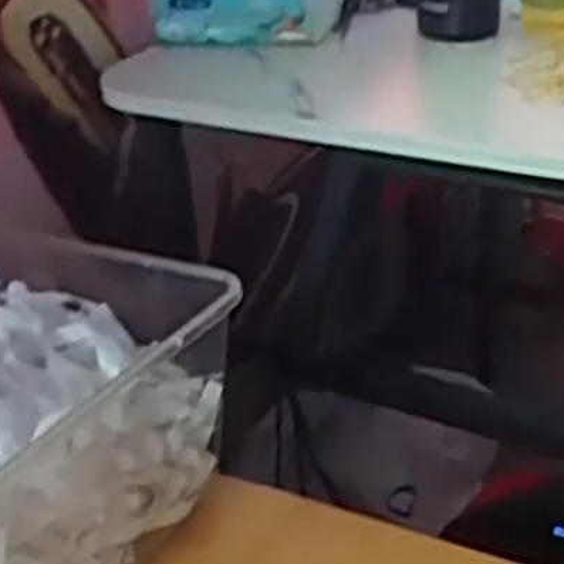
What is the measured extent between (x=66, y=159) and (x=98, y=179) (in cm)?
4.2

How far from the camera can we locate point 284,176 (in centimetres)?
161.7

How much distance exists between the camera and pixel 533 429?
78.8cm

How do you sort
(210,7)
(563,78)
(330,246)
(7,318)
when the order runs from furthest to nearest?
(330,246) > (210,7) > (563,78) > (7,318)

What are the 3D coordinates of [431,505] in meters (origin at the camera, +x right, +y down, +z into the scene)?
(0.184, 0.275, 1.285)

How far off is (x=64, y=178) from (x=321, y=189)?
799 millimetres

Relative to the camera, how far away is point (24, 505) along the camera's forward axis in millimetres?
497

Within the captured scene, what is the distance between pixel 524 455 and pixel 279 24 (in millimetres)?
387

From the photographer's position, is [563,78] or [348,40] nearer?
[563,78]

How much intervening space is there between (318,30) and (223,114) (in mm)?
139

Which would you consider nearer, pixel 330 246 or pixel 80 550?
pixel 80 550

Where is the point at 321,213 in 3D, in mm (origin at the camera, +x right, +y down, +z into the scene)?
(64, -108, 1704)

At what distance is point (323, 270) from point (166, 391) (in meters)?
1.24

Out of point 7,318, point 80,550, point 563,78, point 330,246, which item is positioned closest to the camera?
point 80,550

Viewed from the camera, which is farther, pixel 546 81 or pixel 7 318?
pixel 546 81

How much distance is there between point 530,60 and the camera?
0.81m

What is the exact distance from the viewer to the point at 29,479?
0.49 meters

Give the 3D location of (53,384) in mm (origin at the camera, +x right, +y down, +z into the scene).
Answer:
(-126, 56, 582)

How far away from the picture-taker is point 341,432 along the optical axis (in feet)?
3.98

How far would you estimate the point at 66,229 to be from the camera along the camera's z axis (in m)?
0.87

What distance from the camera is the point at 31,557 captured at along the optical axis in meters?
0.51

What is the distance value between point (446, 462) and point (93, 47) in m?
0.64

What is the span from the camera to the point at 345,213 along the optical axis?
5.583 ft
